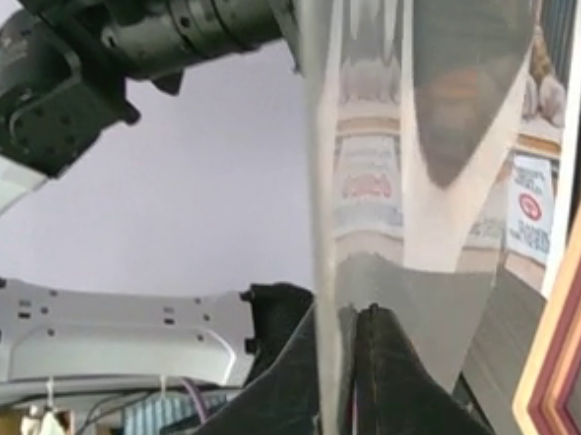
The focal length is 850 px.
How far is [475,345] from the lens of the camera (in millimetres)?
597

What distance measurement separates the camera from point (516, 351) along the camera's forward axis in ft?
1.733

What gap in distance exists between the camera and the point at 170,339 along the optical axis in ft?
2.158

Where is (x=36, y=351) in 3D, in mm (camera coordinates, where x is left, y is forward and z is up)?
(178, 621, -95)

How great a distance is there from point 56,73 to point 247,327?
30.3cm

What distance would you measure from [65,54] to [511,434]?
35.2 centimetres

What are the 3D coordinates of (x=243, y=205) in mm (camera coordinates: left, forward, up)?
(53, 1014, 14)

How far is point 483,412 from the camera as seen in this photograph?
22.95 inches

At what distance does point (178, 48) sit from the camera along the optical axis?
42.3cm

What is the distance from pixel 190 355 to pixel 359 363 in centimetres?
56.9

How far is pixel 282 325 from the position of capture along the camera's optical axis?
69.1 centimetres

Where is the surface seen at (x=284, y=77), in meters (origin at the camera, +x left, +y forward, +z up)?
(0.004, 0.948, 0.155)

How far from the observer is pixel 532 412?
476mm

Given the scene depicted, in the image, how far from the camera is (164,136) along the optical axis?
959 mm

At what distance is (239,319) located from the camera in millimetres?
689

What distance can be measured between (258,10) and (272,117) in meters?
0.567
